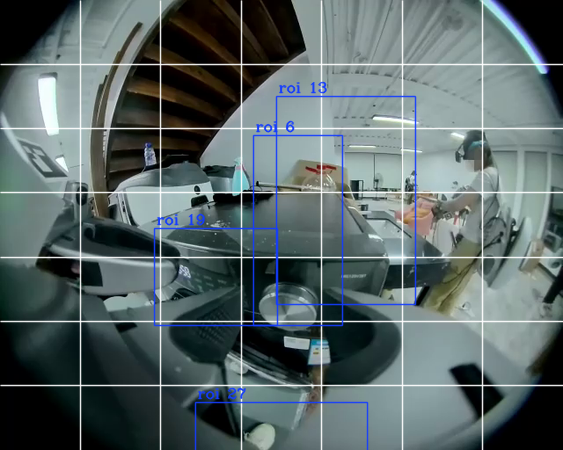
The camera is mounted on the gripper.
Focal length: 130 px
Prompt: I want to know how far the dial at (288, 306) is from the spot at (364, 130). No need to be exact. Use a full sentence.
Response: The real-world distance between the dial at (288, 306) and the spot at (364, 130) is approximately 563 cm.

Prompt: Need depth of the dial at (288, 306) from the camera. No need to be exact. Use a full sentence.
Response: Seen from the camera, the dial at (288, 306) lies at a depth of 12 cm.

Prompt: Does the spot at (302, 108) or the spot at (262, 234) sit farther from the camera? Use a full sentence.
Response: In this photo, of the spot at (302, 108) and the spot at (262, 234), the more distant one is the spot at (302, 108).

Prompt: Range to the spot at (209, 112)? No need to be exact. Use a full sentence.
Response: The distance between the camera and the spot at (209, 112) comes out to 116 cm.

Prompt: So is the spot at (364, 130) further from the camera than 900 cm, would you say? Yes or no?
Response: no

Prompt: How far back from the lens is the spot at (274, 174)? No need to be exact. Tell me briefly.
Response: The spot at (274, 174) sits 158 cm from the camera.

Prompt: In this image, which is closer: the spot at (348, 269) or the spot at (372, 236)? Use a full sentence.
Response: Between the spot at (348, 269) and the spot at (372, 236), the one that comes first in depth is the spot at (348, 269).

